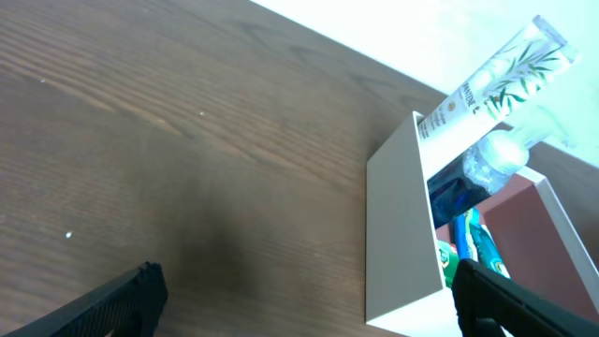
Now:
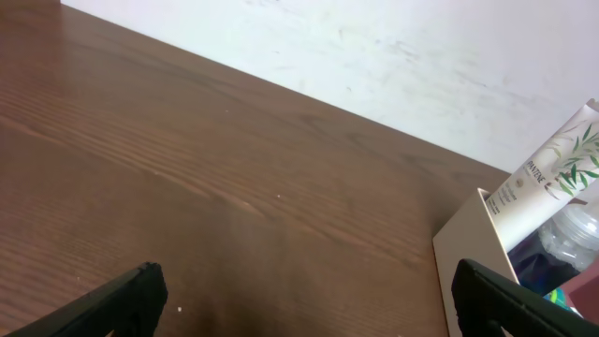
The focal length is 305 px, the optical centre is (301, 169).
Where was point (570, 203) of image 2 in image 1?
[495, 129]
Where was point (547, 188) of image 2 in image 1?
[474, 112]
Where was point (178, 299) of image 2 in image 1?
[67, 223]
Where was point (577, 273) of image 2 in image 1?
[489, 196]
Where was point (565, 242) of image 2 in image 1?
[484, 168]
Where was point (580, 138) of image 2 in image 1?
[517, 58]
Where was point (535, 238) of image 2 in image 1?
[459, 163]
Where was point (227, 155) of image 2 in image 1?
[142, 64]
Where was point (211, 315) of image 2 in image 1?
[108, 240]
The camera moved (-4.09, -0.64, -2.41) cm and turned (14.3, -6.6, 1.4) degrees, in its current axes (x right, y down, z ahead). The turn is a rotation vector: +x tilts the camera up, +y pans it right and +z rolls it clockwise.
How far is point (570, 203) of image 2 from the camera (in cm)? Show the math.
Match in image 1: (495, 129)
Lens distortion: small
Corrected for the turn = (495, 129) rotated by (-14.3, 6.6, -1.4) degrees = (547, 200)
Parallax in x = 547 − 570 = -23 px
Pixels from centre = 547 − 301 = 246 px
Depth = (focal length × move right − pixels from centre × move ahead) ÷ parallax = (305 × (-4.09) − 246 × (-2.41)) ÷ (-23) = (-1247.45 − (-592.86)) ÷ (-23) = -654.59 ÷ (-23) = 28.5 cm
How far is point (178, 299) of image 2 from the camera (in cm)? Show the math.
Match in image 1: (67, 223)
Lens distortion: small
Corrected for the turn = (67, 223) rotated by (-14.3, 6.6, -1.4) degrees = (105, 305)
Parallax in x = 105 − 178 = -73 px
Pixels from centre = 105 − 301 = -196 px
Depth = (focal length × move right − pixels from centre × move ahead) ÷ parallax = (305 × (-4.09) − (-196) × (-2.41)) ÷ (-73) = (-1247.45 − 472.36) ÷ (-73) = -1719.81 ÷ (-73) = 23.6 cm
